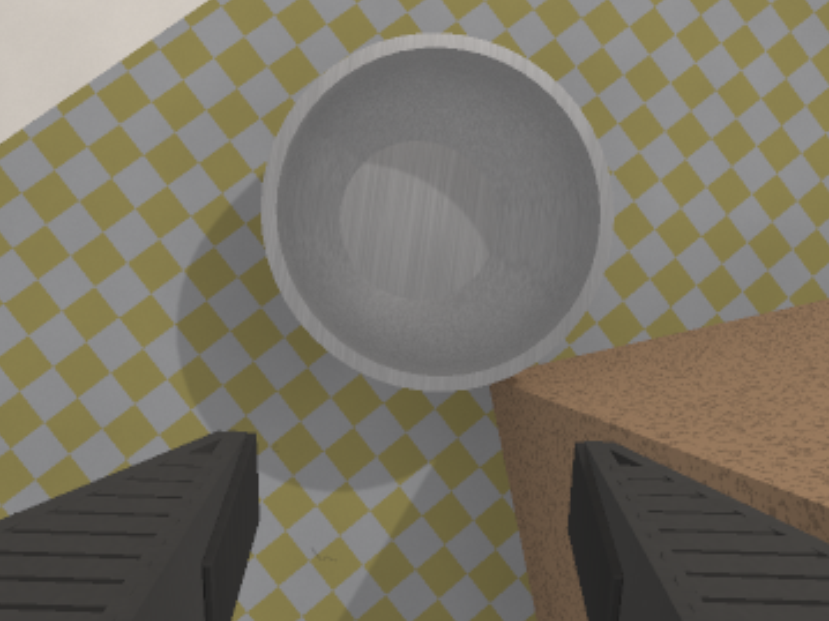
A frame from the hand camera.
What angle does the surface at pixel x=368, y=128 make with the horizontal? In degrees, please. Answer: around 41 degrees
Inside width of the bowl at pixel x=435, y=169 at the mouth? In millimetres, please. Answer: around 77 millimeters
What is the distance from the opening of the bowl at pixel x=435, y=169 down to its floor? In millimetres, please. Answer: around 32 millimeters
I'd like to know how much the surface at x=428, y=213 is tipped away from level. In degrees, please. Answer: around 0 degrees
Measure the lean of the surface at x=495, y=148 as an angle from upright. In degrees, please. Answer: around 49 degrees
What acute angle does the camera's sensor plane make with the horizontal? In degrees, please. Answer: around 10 degrees
